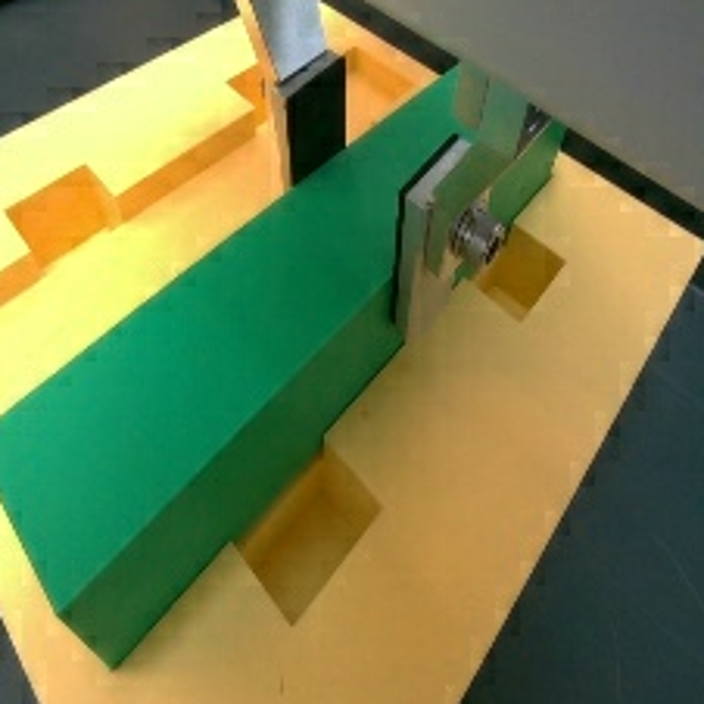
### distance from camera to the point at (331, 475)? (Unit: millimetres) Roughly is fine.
approximately 145 millimetres

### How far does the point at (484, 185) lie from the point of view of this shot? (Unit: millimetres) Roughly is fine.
approximately 118 millimetres

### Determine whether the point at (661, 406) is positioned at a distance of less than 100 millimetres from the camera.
no

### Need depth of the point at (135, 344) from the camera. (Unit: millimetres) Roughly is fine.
approximately 108 millimetres

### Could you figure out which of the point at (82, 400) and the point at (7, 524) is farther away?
the point at (7, 524)

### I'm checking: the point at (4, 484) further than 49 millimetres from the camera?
yes

